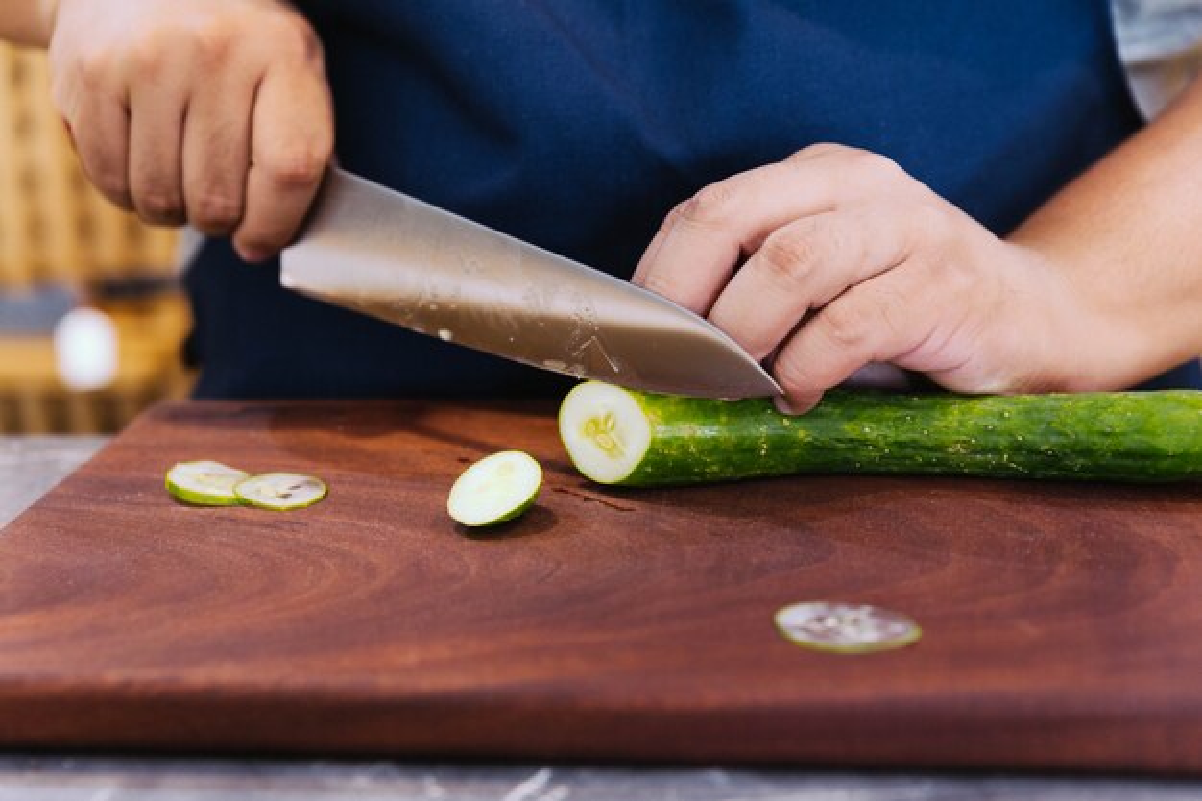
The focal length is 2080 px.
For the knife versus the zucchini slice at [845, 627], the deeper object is the knife.
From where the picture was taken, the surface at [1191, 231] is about 78.7 cm away.
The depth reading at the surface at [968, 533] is 67.9 cm.
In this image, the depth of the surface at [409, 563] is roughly 65.5 cm.
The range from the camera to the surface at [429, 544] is 67.2 cm.
